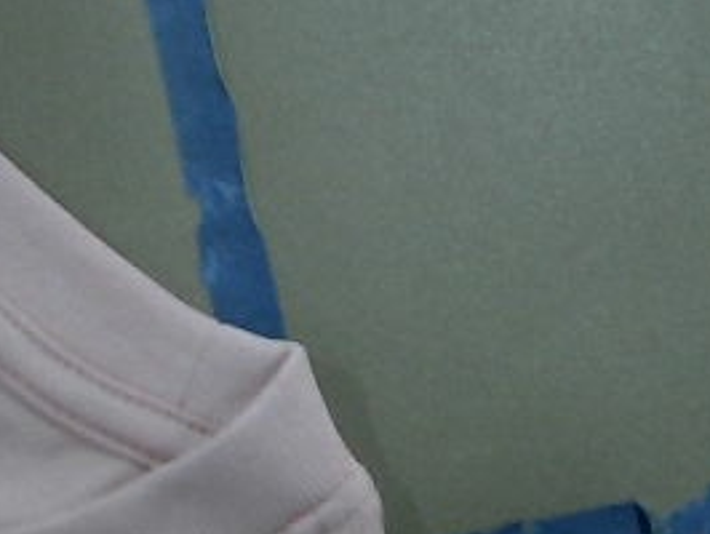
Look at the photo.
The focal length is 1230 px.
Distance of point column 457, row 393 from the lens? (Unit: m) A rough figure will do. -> 0.18
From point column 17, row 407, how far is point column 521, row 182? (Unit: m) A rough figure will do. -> 0.08
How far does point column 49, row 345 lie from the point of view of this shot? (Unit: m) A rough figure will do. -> 0.18
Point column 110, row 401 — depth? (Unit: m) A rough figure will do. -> 0.18
